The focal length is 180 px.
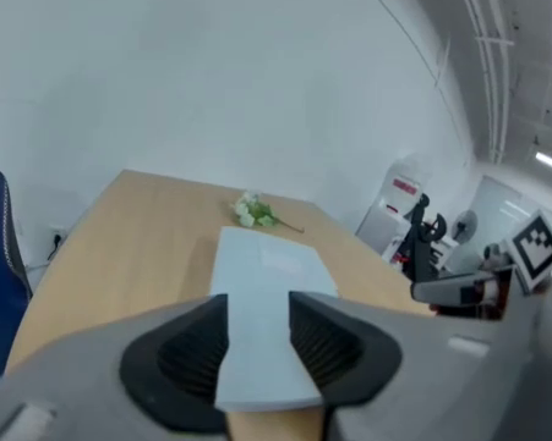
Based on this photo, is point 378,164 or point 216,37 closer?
point 216,37

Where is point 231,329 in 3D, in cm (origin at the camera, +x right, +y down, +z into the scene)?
(-5.0, 13.2, 20.2)

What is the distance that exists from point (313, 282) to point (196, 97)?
706 millimetres

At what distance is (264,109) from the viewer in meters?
0.695

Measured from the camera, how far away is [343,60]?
72.2 centimetres

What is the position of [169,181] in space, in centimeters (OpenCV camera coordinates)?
(-40.7, -14.7, 62.7)

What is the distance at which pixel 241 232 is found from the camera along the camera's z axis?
1.325ft

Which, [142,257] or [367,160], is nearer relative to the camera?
[142,257]

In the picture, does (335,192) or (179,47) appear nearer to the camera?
(179,47)

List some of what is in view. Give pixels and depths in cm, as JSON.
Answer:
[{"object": "folder", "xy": [264, 274], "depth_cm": 31.5}]

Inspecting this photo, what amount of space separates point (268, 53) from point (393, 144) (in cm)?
111.0

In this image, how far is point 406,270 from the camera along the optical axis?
0.951m

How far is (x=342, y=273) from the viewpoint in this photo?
534mm

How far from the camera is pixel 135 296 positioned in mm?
230

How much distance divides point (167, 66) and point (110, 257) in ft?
2.110

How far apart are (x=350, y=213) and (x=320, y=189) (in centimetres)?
42.1

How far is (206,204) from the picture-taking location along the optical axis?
583mm

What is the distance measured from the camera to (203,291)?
0.302 metres
